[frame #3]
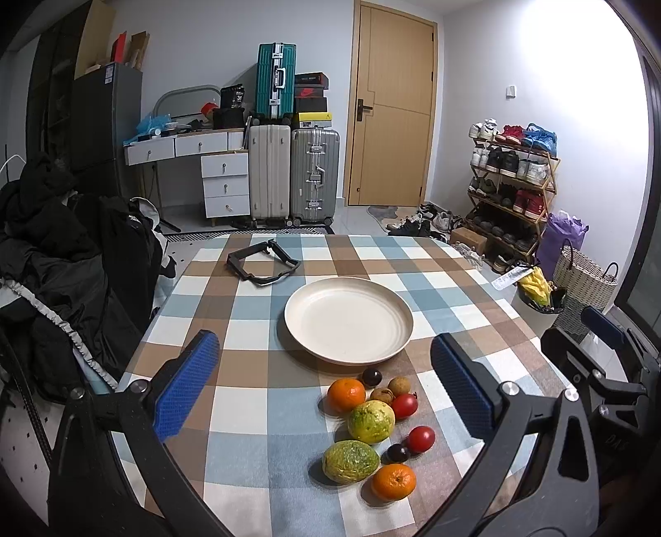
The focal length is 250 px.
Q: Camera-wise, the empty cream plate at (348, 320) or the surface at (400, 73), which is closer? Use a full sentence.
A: Depth-wise, of the empty cream plate at (348, 320) and the surface at (400, 73), the nearer is the empty cream plate at (348, 320).
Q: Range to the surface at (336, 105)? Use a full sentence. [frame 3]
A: The distance from the camera to the surface at (336, 105) is 78.5in.
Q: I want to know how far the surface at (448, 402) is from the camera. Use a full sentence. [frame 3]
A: Looking through the camera, the surface at (448, 402) is about 10.0in away.
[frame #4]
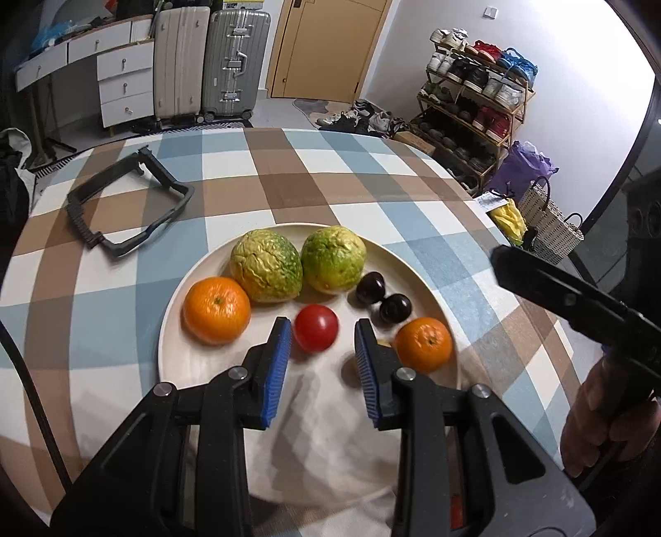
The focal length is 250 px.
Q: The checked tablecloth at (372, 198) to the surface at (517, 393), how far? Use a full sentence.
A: The checked tablecloth at (372, 198) and the surface at (517, 393) sit about 11.0in from each other.
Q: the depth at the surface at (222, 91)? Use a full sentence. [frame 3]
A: From where the picture was taken, the surface at (222, 91) is about 55.8in away.
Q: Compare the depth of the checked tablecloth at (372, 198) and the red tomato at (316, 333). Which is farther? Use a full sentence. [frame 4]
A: Checking the checked tablecloth at (372, 198) against the red tomato at (316, 333), the farther from the camera turns out to be the checked tablecloth.
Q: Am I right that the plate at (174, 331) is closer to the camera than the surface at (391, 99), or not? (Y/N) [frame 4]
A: Y.
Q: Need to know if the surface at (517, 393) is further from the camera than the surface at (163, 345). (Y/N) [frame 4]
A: Y.
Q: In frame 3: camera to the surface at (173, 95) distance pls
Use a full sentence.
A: The distance between the lens and the surface at (173, 95) is 61.7in.
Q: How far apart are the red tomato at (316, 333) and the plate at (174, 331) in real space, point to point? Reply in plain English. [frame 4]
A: Straight-line distance, the red tomato at (316, 333) to the plate at (174, 331): 3.4in.
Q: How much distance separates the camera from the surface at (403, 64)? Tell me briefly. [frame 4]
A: The surface at (403, 64) appears at a camera distance of 64.0in.
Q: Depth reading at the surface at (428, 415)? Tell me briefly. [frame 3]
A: The surface at (428, 415) is at a depth of 9.6in.
